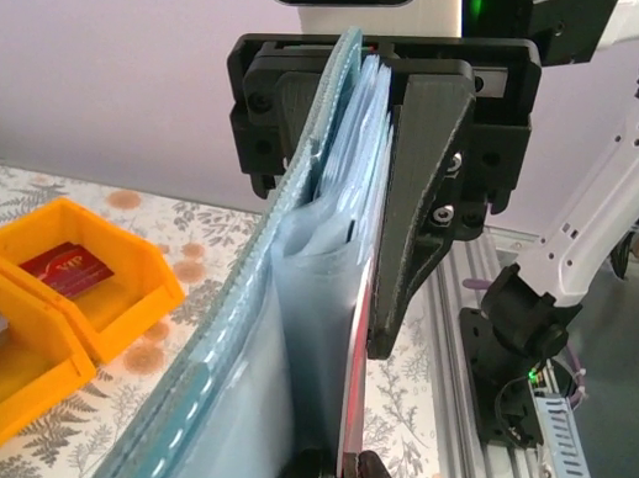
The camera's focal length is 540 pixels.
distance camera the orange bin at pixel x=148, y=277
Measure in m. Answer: About 0.587 m.
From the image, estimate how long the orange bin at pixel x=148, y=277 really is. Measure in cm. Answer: About 18.3 cm.
